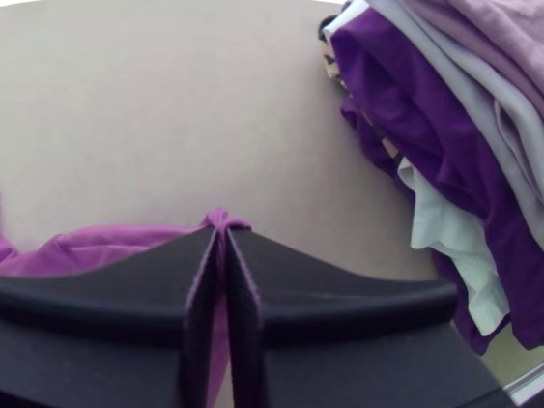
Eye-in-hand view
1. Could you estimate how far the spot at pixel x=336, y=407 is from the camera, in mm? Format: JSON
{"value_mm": 33}
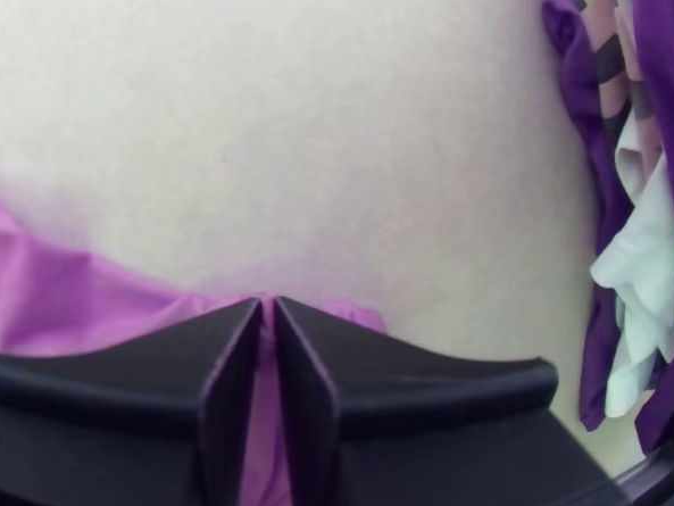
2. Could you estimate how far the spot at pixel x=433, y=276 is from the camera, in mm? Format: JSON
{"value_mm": 151}
